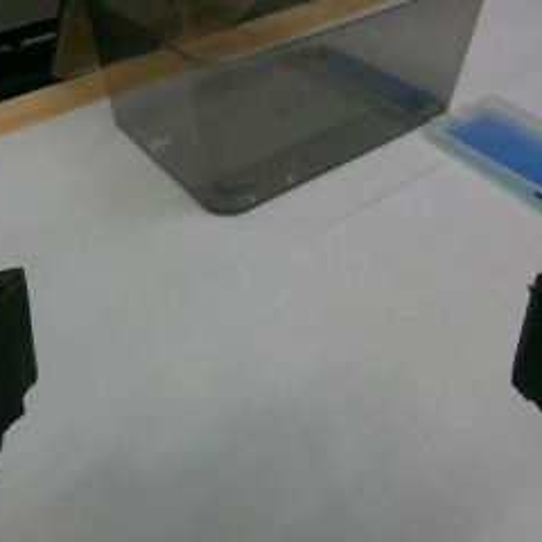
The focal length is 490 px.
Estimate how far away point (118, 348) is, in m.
0.24
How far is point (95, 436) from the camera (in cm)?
21.3
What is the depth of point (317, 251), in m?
0.28
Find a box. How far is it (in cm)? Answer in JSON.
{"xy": [263, 89], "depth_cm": 25.5}
